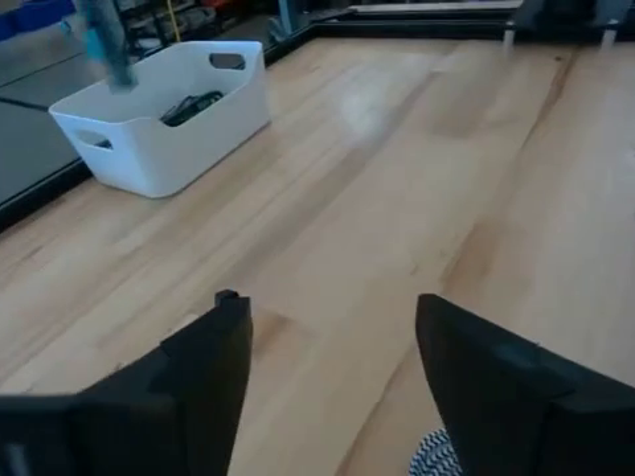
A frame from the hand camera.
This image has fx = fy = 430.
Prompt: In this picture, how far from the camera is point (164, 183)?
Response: Depth: 39.6 centimeters.

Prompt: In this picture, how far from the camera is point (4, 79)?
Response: Depth: 370.1 centimeters.

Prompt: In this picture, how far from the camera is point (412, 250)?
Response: Depth: 30.0 centimeters.

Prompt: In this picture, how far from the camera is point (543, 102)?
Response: Depth: 43.6 centimeters.

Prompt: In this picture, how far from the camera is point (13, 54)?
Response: Depth: 376.8 centimeters.

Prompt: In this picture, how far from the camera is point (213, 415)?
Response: Depth: 7.3 centimeters.

